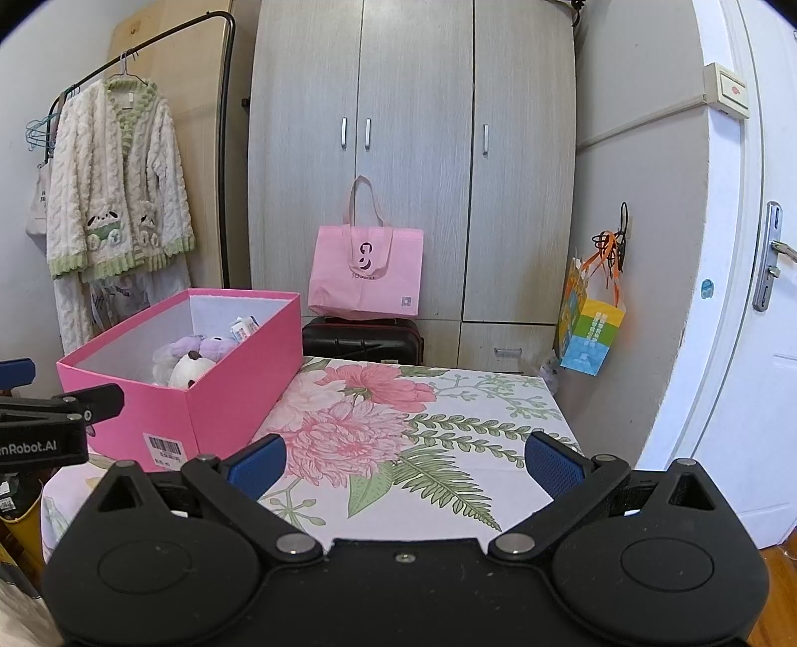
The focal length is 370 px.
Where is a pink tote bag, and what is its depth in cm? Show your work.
Pixel: (366, 270)
Endpoints: (316, 244), (422, 253)
Size in the image = sqrt((422 - 316)^2 + (253 - 244)^2) = 106 px
Actual size ≈ 31.1 cm
Depth = focal length * actual size / size in the image = 370 * 31.1 / 106 = 108.6 cm
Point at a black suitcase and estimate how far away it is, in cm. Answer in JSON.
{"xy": [377, 340], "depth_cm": 101.5}
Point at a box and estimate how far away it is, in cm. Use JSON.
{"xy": [164, 425], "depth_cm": 26.6}
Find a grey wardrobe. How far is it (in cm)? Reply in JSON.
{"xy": [458, 122], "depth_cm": 96.0}
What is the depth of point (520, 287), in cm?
117.6
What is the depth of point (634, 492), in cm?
7.5
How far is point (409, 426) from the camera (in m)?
0.42
